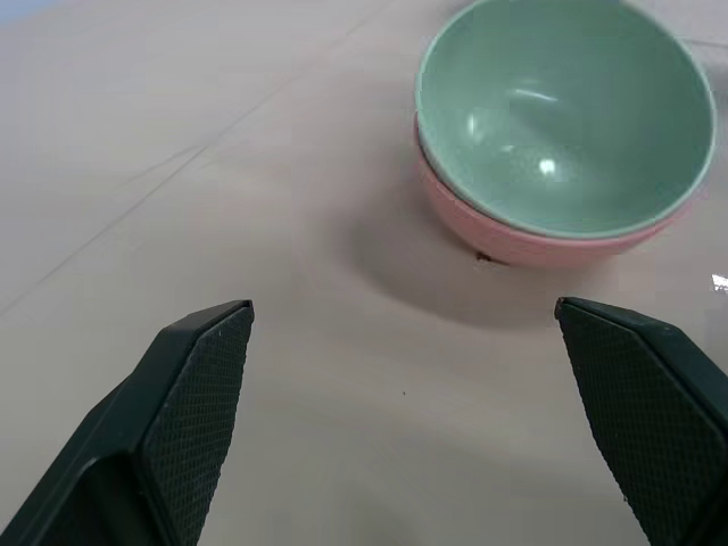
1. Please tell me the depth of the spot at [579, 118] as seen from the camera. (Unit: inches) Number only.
9.6
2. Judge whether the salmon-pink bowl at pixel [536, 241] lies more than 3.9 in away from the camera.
yes
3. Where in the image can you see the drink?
no drink in this image
